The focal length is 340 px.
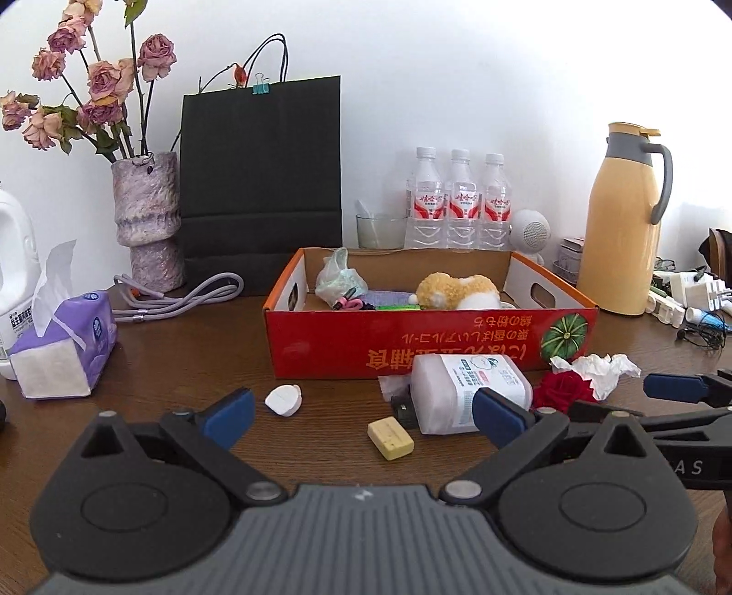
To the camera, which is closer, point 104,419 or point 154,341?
point 104,419

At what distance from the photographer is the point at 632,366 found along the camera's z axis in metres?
0.24

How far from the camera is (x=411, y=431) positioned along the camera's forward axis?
0.25 m

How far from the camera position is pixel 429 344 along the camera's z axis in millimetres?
295

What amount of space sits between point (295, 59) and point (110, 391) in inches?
22.44

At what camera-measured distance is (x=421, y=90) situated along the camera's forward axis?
50.5 centimetres

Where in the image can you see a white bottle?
(467, 394)

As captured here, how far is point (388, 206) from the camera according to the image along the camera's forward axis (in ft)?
1.93

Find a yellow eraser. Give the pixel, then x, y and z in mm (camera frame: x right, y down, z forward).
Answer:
(390, 438), at (18, 91, 225)

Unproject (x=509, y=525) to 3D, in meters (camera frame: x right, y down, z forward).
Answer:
(0.024, 0.036, 0.044)

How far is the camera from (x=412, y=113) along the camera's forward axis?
1.711ft

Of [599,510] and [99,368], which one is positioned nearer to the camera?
[599,510]

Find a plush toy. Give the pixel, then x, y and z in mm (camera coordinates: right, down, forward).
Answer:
(458, 289), at (111, -21, 394)

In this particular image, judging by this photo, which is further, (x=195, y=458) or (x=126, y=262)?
(x=126, y=262)

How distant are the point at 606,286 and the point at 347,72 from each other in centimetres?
55.9

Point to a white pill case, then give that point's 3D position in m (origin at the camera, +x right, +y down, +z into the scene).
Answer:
[284,401], at (-0.064, 0.076, 0.263)

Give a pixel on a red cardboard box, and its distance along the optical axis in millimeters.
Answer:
[412, 339], 292 millimeters

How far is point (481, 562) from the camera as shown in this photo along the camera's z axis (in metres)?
0.04

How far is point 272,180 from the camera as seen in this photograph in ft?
1.49

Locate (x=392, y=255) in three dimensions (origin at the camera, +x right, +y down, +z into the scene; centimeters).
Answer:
(4.0, -7.4, 48.9)

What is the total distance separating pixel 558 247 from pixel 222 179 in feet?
2.11

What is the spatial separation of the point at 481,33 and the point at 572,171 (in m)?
0.33

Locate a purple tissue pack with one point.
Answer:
[64,353]
